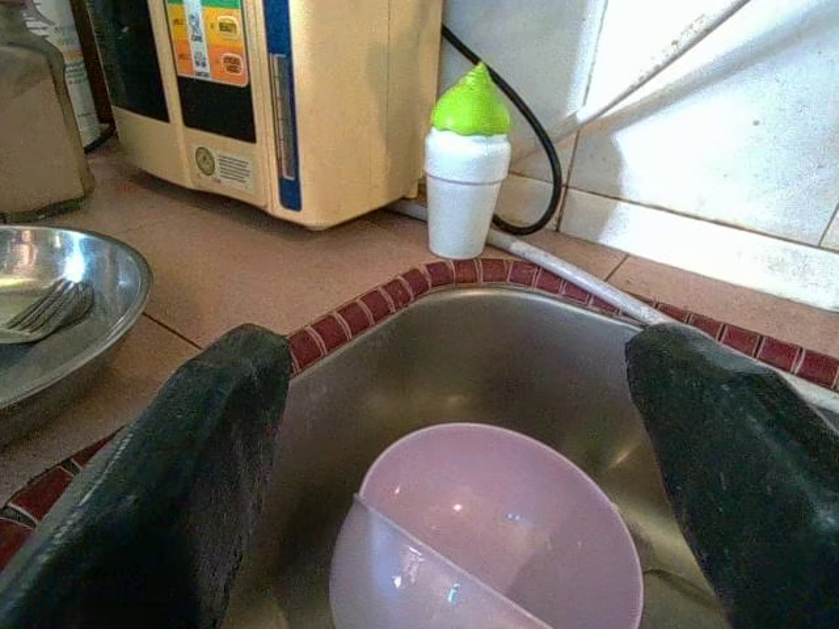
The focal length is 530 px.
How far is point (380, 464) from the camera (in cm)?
27.3
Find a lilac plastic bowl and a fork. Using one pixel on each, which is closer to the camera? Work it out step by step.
Lilac plastic bowl: at (485, 494), depth ~ 28.6 cm
Fork: at (66, 302), depth ~ 25.6 cm
Compare the depths: 25.6 < 28.6
Closer: fork
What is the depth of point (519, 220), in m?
0.40
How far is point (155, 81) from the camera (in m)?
0.35
